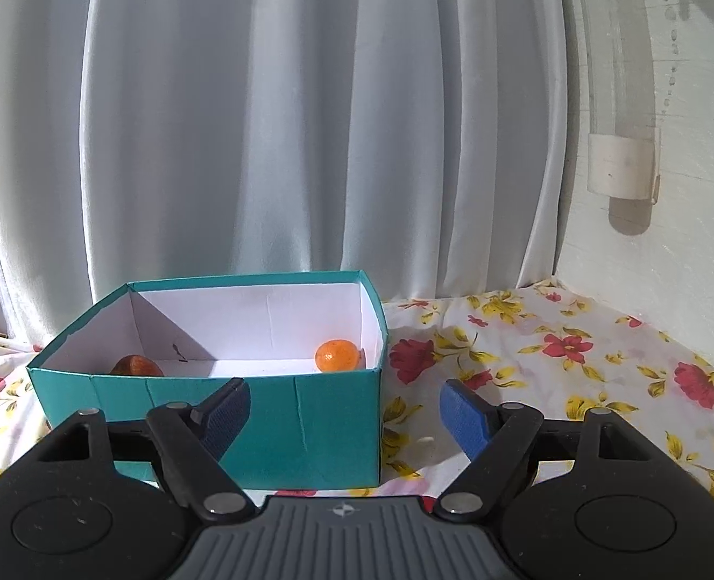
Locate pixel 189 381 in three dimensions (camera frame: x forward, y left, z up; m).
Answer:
(0.240, 0.109, -0.059)

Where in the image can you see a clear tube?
[618,89]

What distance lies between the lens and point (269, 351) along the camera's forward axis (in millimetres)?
465

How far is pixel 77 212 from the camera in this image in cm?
42.1

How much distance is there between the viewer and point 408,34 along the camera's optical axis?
0.445 metres

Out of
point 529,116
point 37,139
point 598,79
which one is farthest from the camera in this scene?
point 529,116

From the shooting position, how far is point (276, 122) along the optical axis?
1.512 ft

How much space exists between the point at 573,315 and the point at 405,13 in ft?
1.632

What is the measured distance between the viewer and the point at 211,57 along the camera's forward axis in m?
0.412

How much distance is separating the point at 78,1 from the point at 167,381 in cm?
49.4

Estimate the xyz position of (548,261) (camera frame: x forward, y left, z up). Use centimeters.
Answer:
(65.8, -34.1, 5.0)

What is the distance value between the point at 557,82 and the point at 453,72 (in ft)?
0.603

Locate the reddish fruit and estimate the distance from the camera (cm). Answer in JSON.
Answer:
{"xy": [136, 365], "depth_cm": 34.8}

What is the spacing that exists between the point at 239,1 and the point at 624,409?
650mm

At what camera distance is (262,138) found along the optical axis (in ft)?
1.534

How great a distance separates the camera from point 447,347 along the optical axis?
1.590 ft

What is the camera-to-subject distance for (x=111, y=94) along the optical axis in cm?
37.0

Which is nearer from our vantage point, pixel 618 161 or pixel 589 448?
pixel 589 448

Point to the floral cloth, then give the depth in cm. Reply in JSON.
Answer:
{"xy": [580, 356], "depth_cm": 44.2}

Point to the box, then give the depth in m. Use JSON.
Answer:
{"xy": [284, 428], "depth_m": 0.257}

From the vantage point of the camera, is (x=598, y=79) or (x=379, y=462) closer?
(x=379, y=462)
